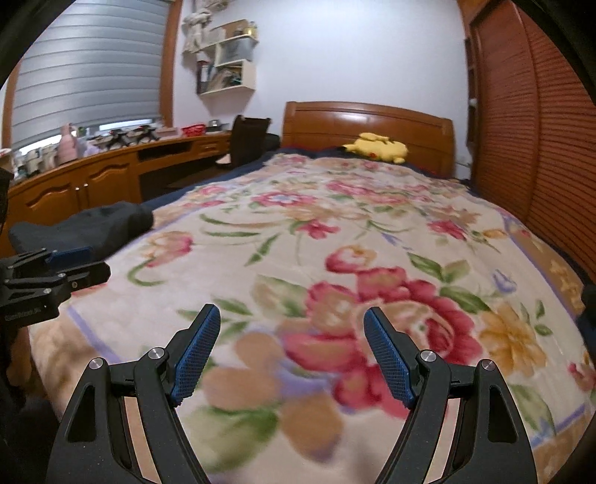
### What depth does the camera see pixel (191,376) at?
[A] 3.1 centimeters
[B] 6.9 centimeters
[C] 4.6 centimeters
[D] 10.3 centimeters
[B] 6.9 centimeters

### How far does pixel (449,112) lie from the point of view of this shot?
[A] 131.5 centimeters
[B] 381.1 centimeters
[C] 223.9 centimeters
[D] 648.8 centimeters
[A] 131.5 centimeters

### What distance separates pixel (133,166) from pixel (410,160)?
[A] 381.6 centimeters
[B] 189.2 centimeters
[B] 189.2 centimeters

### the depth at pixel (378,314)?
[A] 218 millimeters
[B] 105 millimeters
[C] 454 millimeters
[B] 105 millimeters

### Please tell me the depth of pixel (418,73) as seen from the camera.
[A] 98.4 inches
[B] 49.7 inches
[B] 49.7 inches

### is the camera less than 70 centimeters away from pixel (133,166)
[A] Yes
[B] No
[B] No

